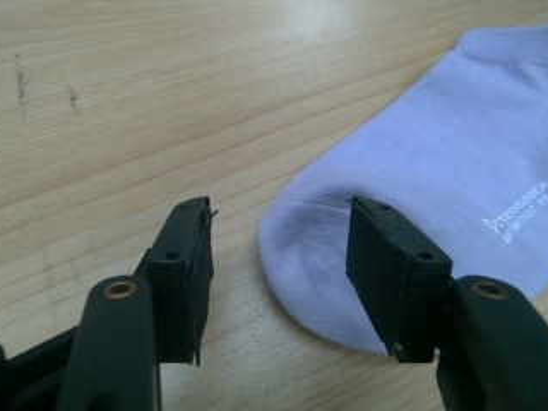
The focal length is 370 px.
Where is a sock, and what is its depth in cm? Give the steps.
Pixel: (480, 154)
Edge pixels: (394, 103), (547, 285)
Apparent size = √((547 - 394)² + (285 - 103)²) = 238 px
True size ≈ 8.4 cm
Depth = focal length × true size / apparent size = 370 × 8.4 / 238 = 13.1 cm
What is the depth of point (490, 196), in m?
0.134
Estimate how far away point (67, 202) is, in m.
0.135
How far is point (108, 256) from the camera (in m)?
0.126
